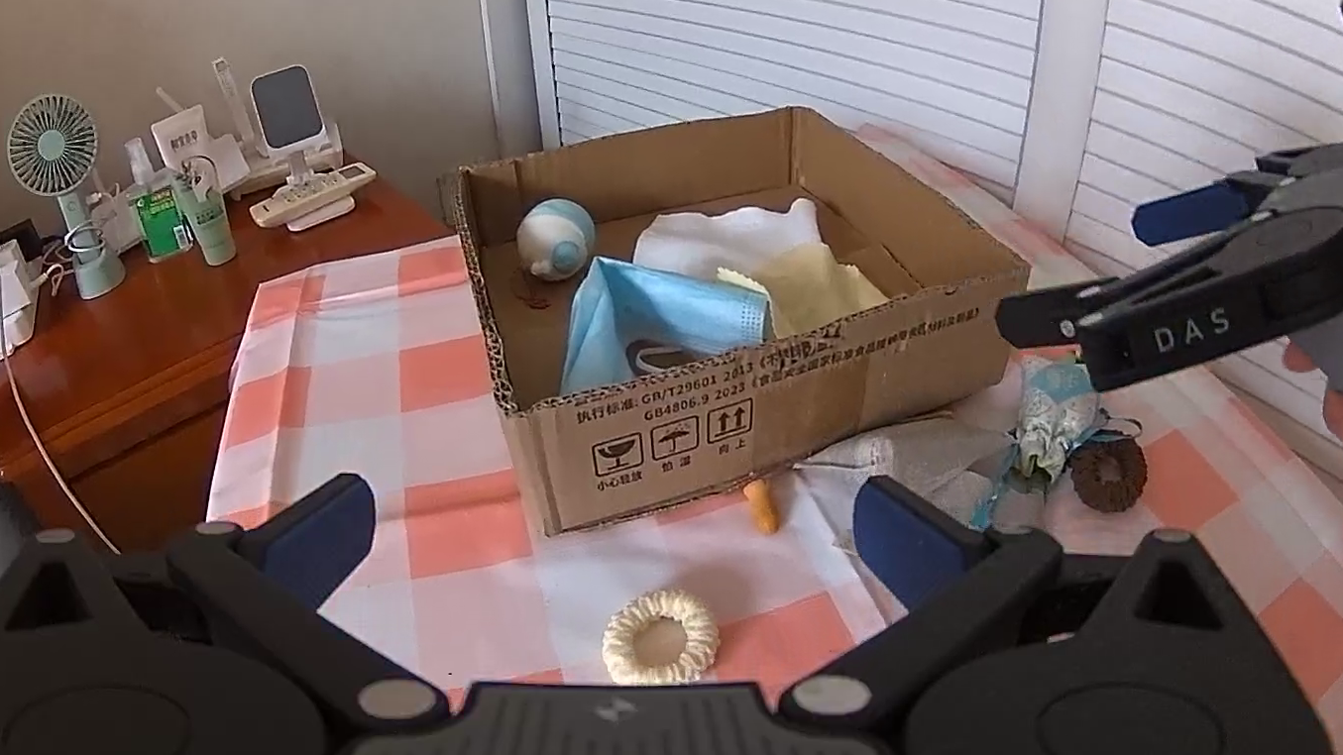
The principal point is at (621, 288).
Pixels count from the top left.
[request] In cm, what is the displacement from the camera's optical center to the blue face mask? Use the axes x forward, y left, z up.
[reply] (36.6, -1.3, -1.4)
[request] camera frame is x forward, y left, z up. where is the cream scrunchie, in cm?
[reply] (26.3, -2.0, -11.4)
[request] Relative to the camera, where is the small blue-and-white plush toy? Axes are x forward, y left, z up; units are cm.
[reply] (41.6, 3.2, 4.2)
